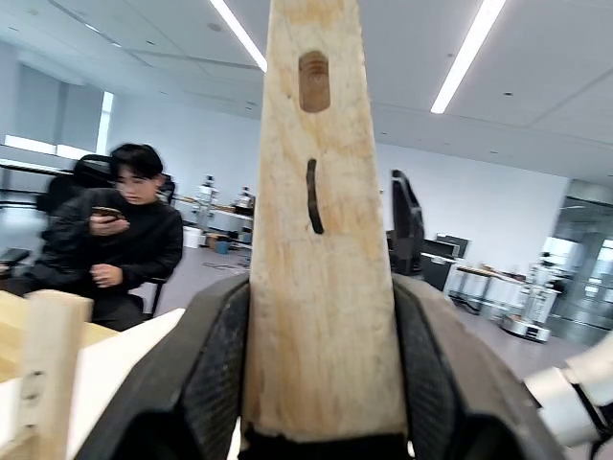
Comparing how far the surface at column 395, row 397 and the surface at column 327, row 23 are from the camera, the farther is the surface at column 327, row 23.
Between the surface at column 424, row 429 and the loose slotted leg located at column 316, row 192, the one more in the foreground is the surface at column 424, row 429.
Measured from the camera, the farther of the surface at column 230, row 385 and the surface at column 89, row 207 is the surface at column 89, row 207.
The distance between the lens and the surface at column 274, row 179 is 9cm.
